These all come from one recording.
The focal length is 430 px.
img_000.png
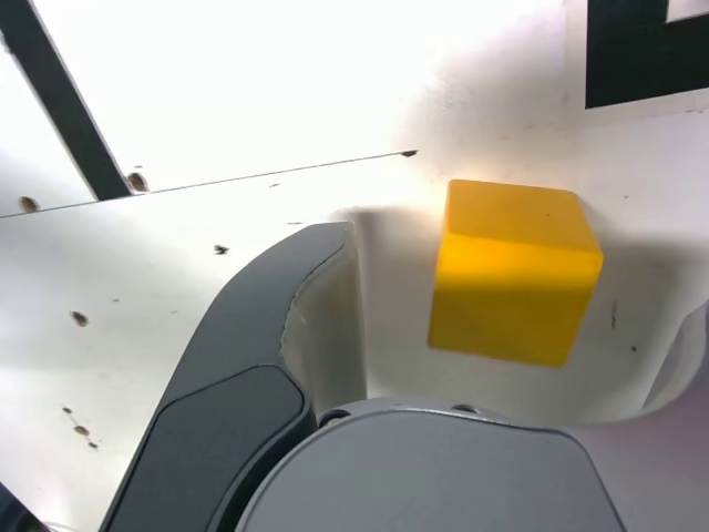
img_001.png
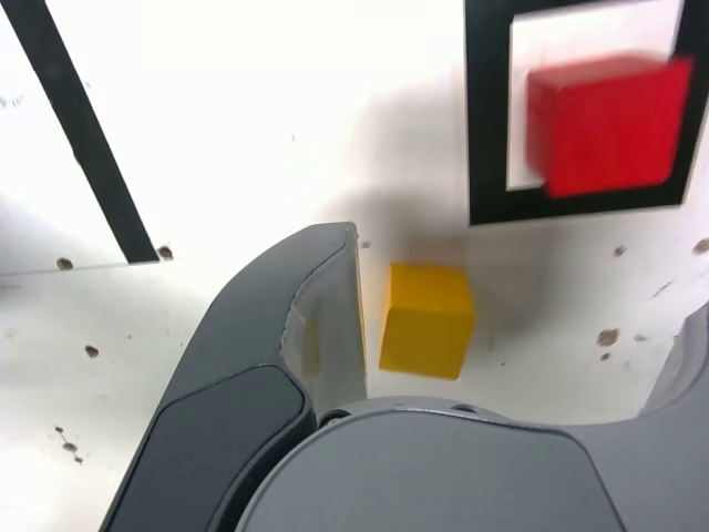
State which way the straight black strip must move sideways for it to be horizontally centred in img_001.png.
right
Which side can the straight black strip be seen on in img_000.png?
left
